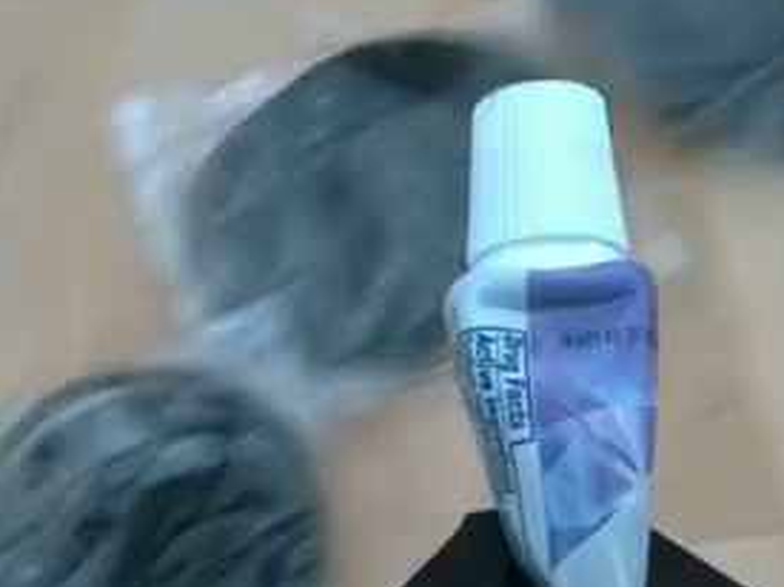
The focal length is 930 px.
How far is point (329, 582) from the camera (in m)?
0.171
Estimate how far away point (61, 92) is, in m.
0.226
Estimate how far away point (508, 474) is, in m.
0.087
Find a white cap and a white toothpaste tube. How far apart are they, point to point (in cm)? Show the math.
White cap: at (545, 175), depth ≈ 10.0 cm
White toothpaste tube: at (551, 303), depth ≈ 8.9 cm
Difference across the image ≈ 1.5 cm
Depth difference = 10.0 - 8.9 = 1.1 cm
Distance = √(difference across the image² + depth difference²) = √(1.5² + 1.1²) = 1.9 cm
